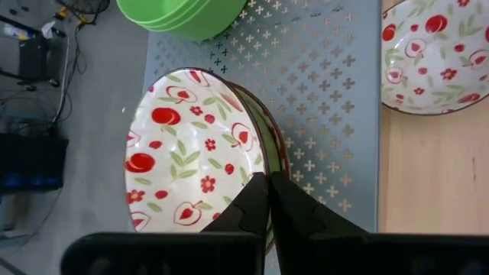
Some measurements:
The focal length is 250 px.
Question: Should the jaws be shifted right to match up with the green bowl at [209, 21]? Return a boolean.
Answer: false

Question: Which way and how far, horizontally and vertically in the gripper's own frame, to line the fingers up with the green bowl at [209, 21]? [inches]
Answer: left by 1.6, then up by 3.1

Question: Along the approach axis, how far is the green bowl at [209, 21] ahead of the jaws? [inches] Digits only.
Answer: 5.2

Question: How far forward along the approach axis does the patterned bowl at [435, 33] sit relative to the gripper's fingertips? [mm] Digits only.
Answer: 190

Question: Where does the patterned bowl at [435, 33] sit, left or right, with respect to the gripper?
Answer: right

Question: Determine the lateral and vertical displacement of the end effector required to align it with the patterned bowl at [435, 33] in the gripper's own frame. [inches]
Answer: right by 7.6, then up by 2.9

